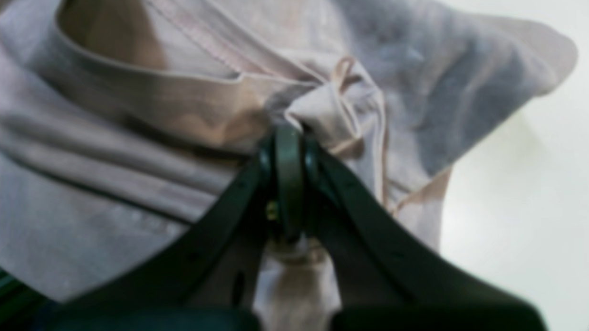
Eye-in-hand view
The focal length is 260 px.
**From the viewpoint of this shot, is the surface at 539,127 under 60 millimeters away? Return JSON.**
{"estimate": false}

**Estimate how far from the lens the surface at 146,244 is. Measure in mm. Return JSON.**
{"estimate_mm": 119}

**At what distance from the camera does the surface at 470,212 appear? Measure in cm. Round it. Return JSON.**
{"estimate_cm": 12}

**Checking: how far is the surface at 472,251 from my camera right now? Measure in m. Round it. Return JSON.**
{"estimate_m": 0.12}

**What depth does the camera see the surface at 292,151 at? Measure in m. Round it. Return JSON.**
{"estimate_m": 0.09}

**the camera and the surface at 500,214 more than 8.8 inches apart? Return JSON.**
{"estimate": false}

